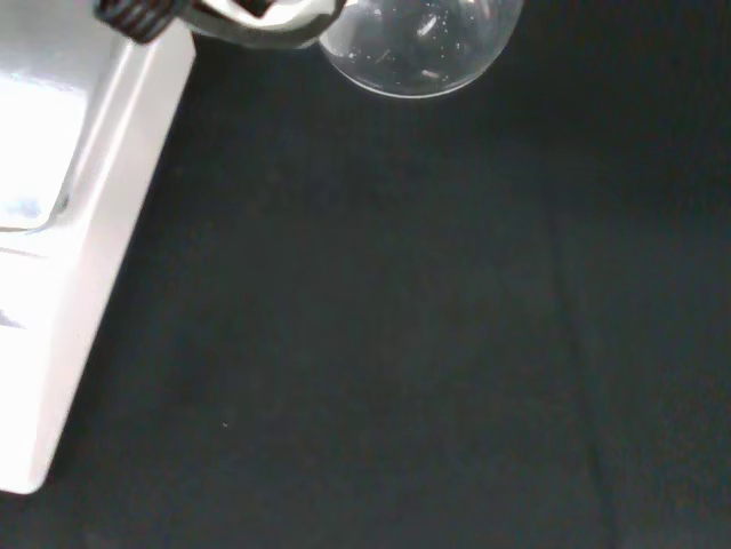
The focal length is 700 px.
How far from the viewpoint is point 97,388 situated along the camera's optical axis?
30.4cm

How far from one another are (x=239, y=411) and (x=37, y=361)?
3.31 inches

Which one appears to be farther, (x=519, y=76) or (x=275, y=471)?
(x=519, y=76)

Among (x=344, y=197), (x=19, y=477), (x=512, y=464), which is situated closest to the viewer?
(x=19, y=477)

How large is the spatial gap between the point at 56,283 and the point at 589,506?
241mm

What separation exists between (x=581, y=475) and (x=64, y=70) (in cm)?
28.1

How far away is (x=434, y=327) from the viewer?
0.330 meters

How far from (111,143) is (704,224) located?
0.290 m

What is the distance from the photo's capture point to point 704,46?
40.2cm

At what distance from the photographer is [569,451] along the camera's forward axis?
0.315 meters

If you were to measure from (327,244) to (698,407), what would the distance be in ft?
0.627

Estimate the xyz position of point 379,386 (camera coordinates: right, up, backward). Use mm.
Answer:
(5, -50, -318)

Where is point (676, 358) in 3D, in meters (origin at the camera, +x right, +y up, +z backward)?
(0.147, -0.040, -0.337)

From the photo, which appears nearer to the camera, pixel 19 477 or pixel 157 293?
pixel 19 477

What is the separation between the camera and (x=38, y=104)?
0.931ft

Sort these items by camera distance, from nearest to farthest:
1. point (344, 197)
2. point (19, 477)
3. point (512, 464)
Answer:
point (19, 477) → point (512, 464) → point (344, 197)

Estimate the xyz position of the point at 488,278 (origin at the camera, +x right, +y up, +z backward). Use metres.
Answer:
(0.059, -0.001, -0.342)

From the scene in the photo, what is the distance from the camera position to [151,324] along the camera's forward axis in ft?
1.039

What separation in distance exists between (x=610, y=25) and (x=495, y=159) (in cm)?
11.5

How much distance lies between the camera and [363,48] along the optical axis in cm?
36.8

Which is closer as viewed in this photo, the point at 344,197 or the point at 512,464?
the point at 512,464

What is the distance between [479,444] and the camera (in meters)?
0.313

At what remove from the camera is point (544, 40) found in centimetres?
39.4
